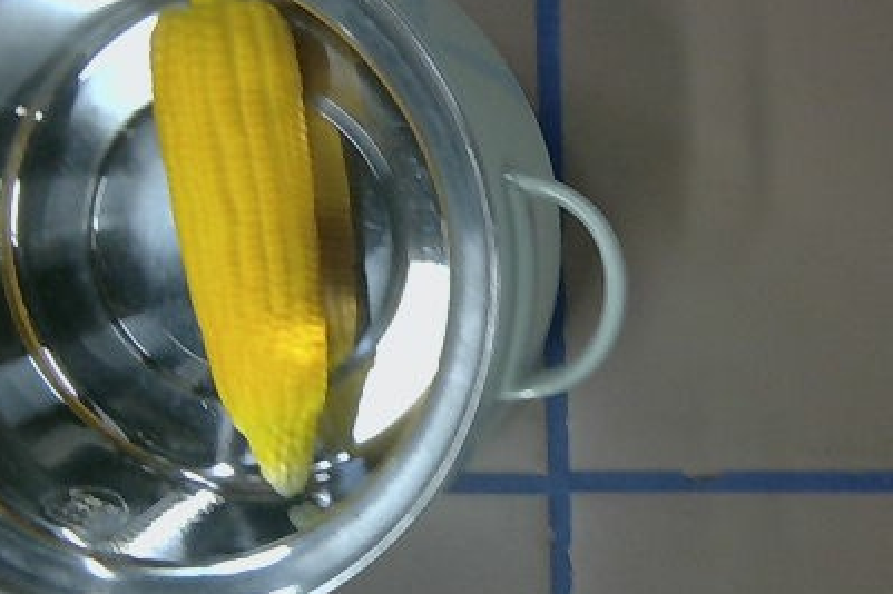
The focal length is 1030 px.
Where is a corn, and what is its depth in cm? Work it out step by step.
Location: (230, 110)
Edges: (182, 249), (316, 229)
Size in the image = sqrt((316 - 182)^2 + (249 - 229)^2) = 135 px
Real size ≈ 4.7 cm
Distance from the camera = focal length * real size / size in the image = 1030 * 4.7 / 135 = 35.9 cm
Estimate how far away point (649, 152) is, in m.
0.429
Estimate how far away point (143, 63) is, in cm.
39.1
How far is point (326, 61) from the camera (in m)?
0.376
